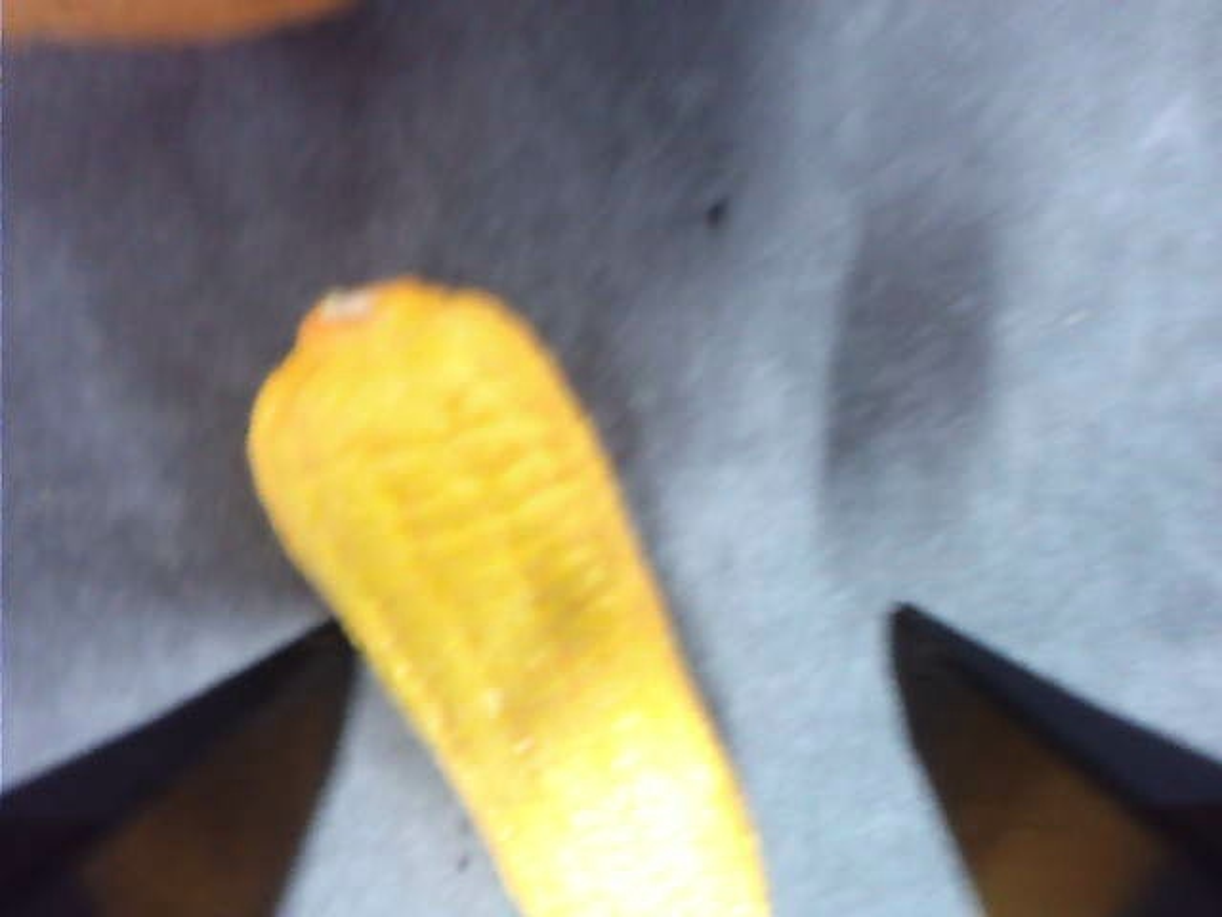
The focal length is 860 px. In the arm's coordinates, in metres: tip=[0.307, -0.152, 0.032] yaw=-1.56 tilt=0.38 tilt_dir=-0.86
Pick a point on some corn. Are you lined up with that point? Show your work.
Corn: at (495, 614)
Where the gripper would land: (585, 594)
Error right in the image ≈ -0.022 m
Error up in the image ≈ 0.010 m (measured in the arm's xy plane; from this camera angle, the point appears below the landing spot)
Image right, in the arm's axes = (cos(yaw), sin(yaw)) = (cos(-1.56), sin(-1.56)) = (0.011, -1.000)
Image up, in the arm's axes = (-sin(yaw), cos(yaw)) = (1.000, 0.011)
Move = error right * image right + error up * image up = -0.022 * (0.011, -1.000) + 0.010 * (1.000, 0.011) = (0.010, 0.022) m
Goal = tip + move = (0.307, -0.152) + (0.010, 0.022) = (0.317, -0.130) m
Length of the move = sqrt(0.010^2 + 0.022^2) = 0.024 m
Lined up (within 0.02 m)? 0.024 >= 0.02, so no
